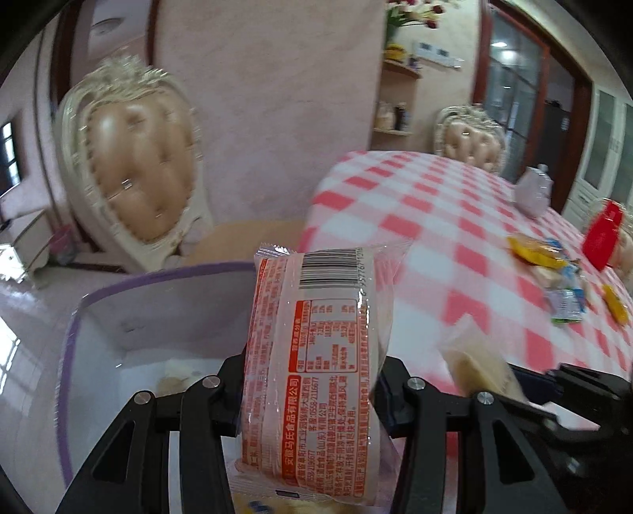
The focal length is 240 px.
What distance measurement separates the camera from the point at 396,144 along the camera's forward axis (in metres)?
1.144

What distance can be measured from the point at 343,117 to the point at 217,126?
54.3cm

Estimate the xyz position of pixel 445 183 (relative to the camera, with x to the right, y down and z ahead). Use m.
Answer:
(0.333, -0.225, 0.517)

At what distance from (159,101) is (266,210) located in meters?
0.797

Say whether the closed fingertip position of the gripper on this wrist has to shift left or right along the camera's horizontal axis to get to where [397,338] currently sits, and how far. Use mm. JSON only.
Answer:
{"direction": "right", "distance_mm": 66}

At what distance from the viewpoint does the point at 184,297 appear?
238mm

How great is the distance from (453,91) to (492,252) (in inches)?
54.09

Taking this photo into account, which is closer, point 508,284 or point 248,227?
point 508,284

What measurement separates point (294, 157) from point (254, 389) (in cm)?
107.3

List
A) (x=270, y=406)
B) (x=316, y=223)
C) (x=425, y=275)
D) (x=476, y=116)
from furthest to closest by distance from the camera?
1. (x=476, y=116)
2. (x=316, y=223)
3. (x=425, y=275)
4. (x=270, y=406)

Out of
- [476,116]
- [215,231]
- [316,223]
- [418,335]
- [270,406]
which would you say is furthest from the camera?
[476,116]

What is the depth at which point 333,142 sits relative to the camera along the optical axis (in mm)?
943

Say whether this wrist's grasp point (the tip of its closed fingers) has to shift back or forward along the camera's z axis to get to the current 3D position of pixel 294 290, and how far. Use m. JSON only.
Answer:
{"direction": "back", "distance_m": 0.037}

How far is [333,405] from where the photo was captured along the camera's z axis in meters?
0.068

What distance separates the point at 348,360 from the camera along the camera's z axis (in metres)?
0.076

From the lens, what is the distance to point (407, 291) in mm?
217

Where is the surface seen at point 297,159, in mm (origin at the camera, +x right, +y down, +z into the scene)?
(-68, -501, 998)

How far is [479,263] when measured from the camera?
0.268 metres

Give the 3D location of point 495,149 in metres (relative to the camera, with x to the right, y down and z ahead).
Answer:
(1.102, -0.747, 1.023)

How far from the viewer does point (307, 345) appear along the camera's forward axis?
3.12 inches

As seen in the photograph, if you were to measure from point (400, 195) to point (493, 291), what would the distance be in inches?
9.37

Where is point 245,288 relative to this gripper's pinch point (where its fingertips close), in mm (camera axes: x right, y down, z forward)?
(-72, -18, 125)

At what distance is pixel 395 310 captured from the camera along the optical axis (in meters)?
0.199

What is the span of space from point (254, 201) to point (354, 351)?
116.7 centimetres

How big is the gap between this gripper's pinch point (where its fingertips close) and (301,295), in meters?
0.048

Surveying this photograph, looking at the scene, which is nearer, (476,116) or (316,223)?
(316,223)

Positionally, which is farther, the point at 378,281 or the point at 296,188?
the point at 296,188
